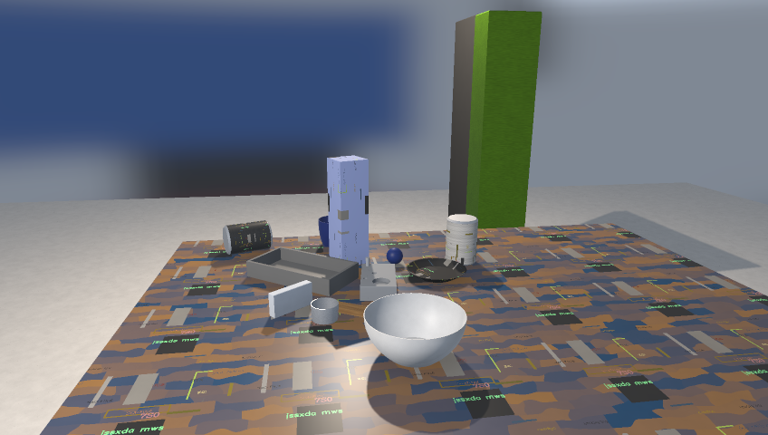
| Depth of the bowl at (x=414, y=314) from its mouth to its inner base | 66 mm |
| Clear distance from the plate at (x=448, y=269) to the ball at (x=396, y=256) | 30 mm |
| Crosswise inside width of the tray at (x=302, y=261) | 103 mm |
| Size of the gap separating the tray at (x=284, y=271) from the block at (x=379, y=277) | 7 mm |
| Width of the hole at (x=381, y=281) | 37 mm |
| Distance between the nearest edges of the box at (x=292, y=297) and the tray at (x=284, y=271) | 41 mm |
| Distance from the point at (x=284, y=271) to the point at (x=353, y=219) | 201 mm |
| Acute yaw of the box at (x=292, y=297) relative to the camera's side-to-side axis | 46° |
